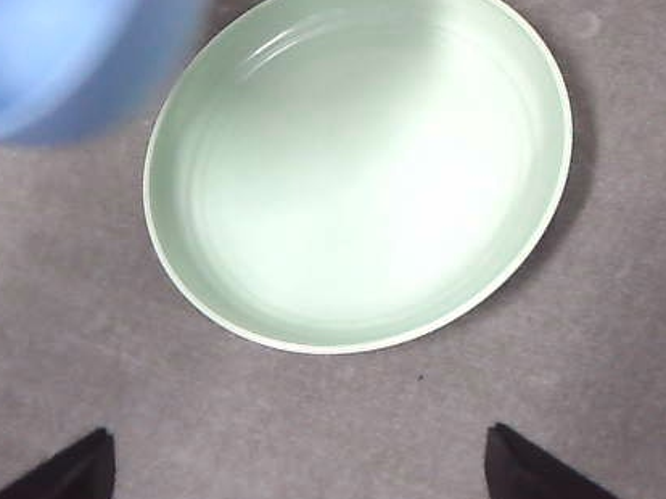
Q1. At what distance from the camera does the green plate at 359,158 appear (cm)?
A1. about 35.5 cm

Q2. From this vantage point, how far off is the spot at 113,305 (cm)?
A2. about 36.1 cm

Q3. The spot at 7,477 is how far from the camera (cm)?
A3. about 33.7 cm

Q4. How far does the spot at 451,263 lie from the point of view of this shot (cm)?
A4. about 32.0 cm

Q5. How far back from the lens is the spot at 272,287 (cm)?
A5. about 33.8 cm

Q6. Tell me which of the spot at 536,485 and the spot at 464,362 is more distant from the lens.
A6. the spot at 464,362

